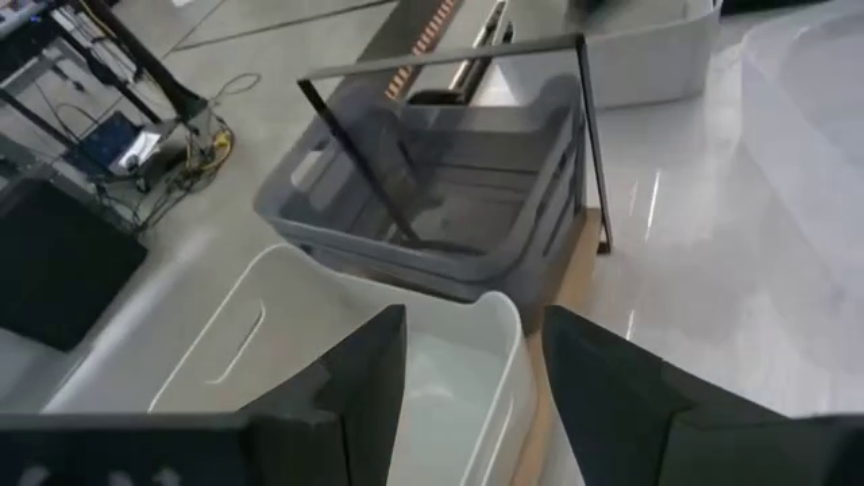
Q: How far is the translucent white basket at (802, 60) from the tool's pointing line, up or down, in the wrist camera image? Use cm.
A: 7.7 up
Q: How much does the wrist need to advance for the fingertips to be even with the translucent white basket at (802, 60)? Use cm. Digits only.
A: 25.8
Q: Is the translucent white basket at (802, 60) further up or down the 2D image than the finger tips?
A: Up.
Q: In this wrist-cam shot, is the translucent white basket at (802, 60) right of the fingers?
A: Yep.
